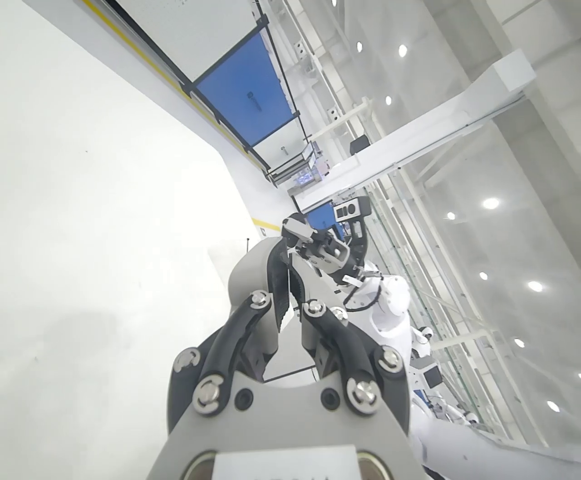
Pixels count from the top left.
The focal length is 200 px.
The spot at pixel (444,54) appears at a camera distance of 249.2 cm.
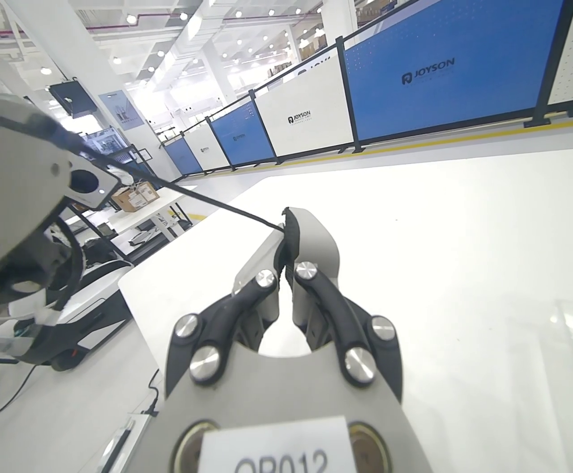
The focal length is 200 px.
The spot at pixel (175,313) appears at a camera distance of 33.0 cm.
